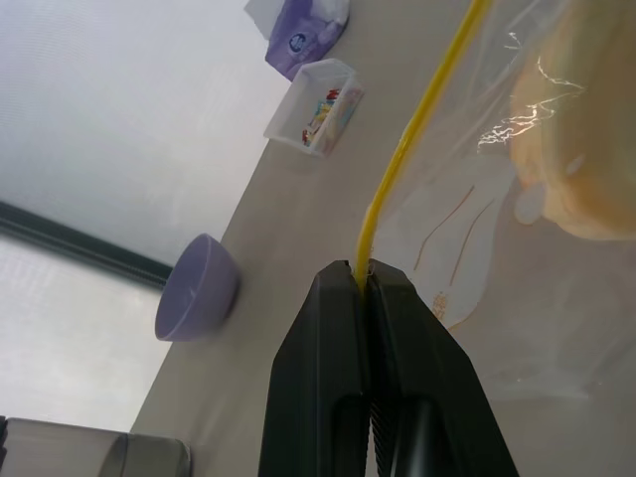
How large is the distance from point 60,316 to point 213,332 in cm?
43.5

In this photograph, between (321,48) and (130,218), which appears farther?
(130,218)

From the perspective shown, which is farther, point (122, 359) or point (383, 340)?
point (122, 359)

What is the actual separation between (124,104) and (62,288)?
371 millimetres

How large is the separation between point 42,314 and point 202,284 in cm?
48.1

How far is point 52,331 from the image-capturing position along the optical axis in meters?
0.749

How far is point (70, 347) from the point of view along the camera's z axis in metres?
0.772

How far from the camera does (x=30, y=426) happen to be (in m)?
0.339

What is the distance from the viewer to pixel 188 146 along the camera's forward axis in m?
0.813

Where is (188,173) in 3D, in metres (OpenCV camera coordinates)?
(-0.267, -0.142, 0.826)

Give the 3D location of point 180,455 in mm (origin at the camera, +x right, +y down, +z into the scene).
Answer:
(-139, 221, 404)

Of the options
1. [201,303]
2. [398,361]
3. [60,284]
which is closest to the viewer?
[398,361]

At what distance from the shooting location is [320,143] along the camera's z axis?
0.446 metres

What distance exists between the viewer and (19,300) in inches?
28.02

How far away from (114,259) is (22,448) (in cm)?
51.2

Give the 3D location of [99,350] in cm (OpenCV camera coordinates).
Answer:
(-43.7, 22.1, 79.6)

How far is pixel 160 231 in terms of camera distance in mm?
830

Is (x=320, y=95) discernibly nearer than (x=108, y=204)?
Yes

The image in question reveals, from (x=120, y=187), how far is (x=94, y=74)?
211 mm

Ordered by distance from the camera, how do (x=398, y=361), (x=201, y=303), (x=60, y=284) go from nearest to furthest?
(x=398, y=361), (x=201, y=303), (x=60, y=284)

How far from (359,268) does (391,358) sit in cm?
2.9

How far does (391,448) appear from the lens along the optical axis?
0.211ft

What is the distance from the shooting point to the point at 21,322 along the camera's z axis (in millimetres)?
717
